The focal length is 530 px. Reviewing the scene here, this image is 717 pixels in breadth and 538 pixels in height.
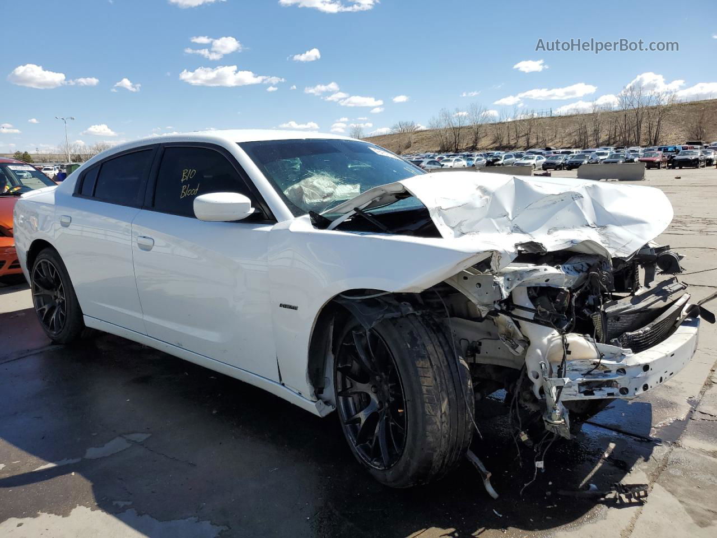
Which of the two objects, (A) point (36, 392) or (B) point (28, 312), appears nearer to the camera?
(A) point (36, 392)

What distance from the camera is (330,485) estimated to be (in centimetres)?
260

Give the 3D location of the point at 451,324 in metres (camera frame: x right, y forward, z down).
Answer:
(0.46, 2.59, 0.27)

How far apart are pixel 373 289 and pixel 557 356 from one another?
827 mm

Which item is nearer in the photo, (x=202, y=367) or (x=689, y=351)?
(x=689, y=351)

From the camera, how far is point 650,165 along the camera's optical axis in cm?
4247

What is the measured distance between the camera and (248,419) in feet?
10.8

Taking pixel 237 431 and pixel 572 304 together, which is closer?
pixel 572 304

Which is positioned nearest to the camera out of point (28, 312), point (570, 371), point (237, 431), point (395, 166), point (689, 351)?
point (570, 371)

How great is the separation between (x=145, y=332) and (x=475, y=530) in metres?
2.50

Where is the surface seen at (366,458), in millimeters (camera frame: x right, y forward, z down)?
(39, 2551, 917)

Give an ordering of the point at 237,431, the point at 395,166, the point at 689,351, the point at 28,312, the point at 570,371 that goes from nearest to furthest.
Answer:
the point at 570,371
the point at 689,351
the point at 237,431
the point at 395,166
the point at 28,312

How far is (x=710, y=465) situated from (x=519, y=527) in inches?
45.8

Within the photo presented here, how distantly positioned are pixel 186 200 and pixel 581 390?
2506 millimetres

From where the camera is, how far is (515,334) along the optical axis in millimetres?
2258

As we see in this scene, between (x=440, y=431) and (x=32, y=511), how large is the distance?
199 cm

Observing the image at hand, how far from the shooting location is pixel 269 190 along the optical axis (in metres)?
2.92

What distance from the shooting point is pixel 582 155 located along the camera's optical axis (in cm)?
4784

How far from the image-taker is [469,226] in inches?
92.1

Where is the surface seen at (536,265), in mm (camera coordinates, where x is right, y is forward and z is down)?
(805, 2381, -16)

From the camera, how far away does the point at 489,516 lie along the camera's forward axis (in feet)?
7.63

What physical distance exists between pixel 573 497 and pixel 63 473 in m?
2.62

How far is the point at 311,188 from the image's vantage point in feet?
10.1
